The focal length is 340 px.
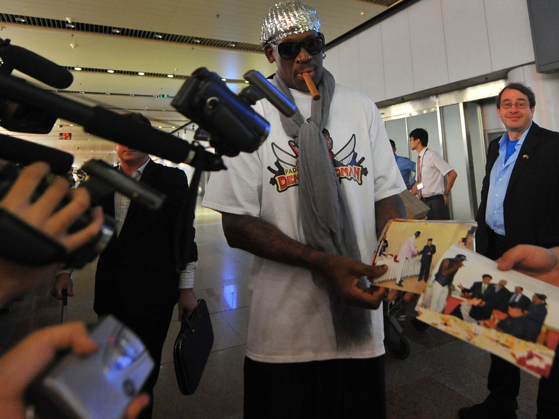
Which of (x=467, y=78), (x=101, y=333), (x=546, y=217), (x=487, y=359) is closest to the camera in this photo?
(x=101, y=333)

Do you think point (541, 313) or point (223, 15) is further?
point (223, 15)

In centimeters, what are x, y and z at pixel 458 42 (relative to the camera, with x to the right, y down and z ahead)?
(345, -321, 660)

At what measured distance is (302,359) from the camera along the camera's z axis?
1.13m

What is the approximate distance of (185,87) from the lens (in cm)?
53

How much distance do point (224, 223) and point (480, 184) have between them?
7.72 m

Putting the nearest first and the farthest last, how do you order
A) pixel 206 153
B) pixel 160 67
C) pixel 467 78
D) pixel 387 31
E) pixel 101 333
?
pixel 101 333
pixel 206 153
pixel 467 78
pixel 387 31
pixel 160 67

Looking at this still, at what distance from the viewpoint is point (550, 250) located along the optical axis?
3.42ft

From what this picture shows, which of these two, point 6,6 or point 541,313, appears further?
point 6,6

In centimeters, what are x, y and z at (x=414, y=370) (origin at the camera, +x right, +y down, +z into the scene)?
(103, 123, 262)

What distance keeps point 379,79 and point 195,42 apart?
16.4ft

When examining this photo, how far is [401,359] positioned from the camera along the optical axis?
109 inches

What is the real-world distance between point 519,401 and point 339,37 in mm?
9288

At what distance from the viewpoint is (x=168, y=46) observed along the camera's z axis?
9.41 metres

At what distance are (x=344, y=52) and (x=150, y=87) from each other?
7.94 meters

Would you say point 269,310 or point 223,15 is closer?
point 269,310

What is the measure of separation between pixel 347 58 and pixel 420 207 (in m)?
8.17

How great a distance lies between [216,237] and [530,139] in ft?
24.0

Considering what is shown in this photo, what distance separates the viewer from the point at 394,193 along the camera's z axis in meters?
1.36

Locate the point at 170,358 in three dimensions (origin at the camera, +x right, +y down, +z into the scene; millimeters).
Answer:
(-931, 1272, 2932)

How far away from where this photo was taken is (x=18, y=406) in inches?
15.7

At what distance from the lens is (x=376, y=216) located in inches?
53.6

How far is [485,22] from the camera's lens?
616 cm
